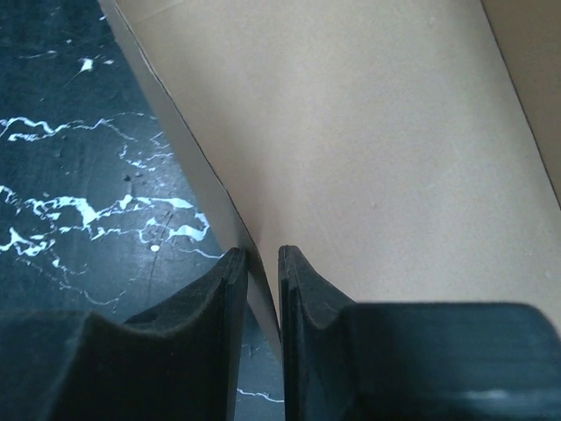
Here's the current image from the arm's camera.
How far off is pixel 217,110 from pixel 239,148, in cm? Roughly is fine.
roughly 2 cm
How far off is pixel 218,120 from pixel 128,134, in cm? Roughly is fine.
roughly 5 cm
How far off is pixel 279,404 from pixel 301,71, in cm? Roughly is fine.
roughly 18 cm
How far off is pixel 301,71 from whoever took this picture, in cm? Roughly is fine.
roughly 18 cm
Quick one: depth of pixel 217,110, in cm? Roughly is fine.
roughly 18 cm
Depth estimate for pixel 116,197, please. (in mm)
roughly 178 mm
